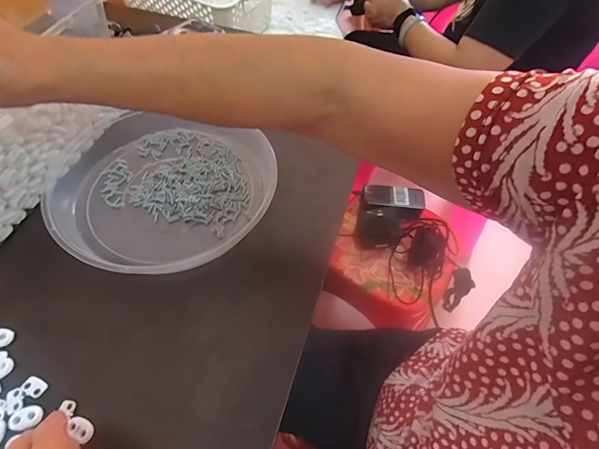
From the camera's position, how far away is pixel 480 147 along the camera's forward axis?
0.636 feet

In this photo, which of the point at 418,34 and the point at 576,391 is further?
the point at 418,34

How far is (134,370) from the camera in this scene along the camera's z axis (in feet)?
0.99

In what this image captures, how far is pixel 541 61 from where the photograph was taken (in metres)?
0.97

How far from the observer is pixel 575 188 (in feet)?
0.56

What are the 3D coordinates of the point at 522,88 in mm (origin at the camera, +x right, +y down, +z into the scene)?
(115, -70, 184)

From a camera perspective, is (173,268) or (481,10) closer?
(173,268)

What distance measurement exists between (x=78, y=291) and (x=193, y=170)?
0.578 feet

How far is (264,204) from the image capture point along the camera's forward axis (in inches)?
14.94

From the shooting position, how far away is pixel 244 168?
0.43 metres

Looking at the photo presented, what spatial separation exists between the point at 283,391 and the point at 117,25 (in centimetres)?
61.9

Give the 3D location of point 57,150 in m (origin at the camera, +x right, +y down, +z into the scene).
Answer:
(-0.272, -0.083, 0.400)

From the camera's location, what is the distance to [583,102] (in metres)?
0.17

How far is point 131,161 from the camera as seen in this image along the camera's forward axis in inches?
17.03

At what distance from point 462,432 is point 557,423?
0.07m

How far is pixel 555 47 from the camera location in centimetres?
93.4

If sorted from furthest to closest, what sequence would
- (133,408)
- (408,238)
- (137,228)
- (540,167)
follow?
(408,238) > (137,228) > (133,408) > (540,167)

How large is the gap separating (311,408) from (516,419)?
299 mm

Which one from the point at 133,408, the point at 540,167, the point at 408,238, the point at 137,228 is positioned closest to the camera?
the point at 540,167

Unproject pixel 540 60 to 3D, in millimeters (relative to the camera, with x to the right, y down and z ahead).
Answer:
(655, -447, 967)

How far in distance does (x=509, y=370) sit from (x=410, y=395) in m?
0.18

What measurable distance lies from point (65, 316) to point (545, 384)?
14.62 inches

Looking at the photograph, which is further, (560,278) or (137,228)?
(137,228)
